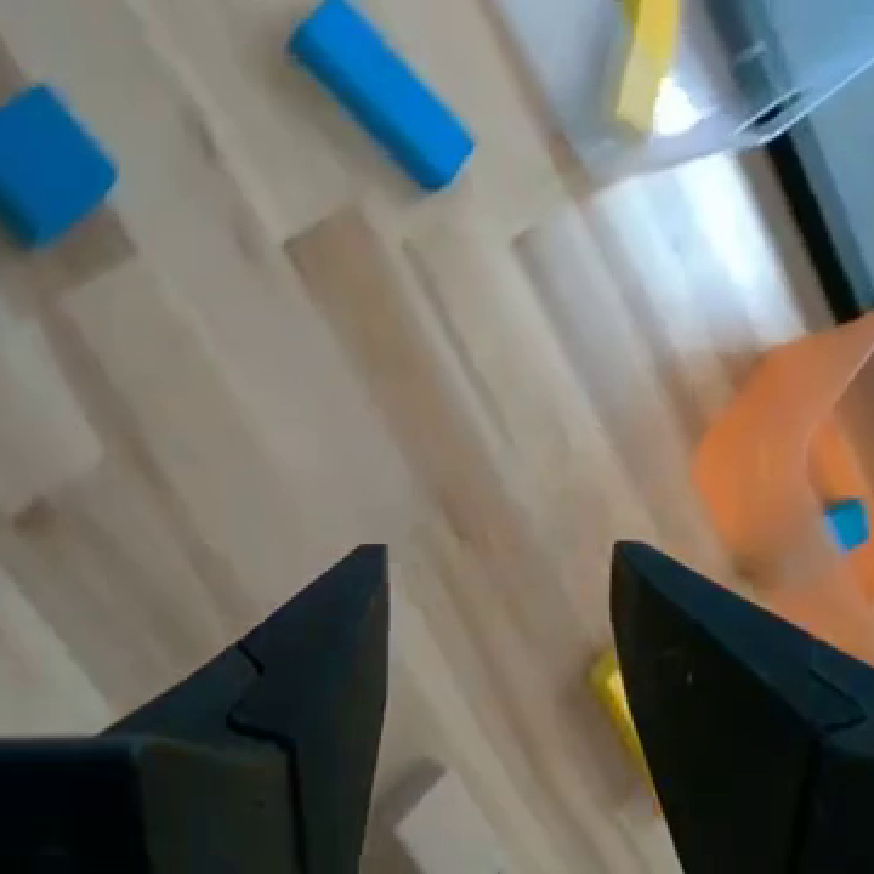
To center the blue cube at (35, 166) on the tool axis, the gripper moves 12 centimetres left and 5 centimetres up.
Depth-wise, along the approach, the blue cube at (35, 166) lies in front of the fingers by 13 centimetres.
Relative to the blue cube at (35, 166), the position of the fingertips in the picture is lower.
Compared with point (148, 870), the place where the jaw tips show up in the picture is higher.
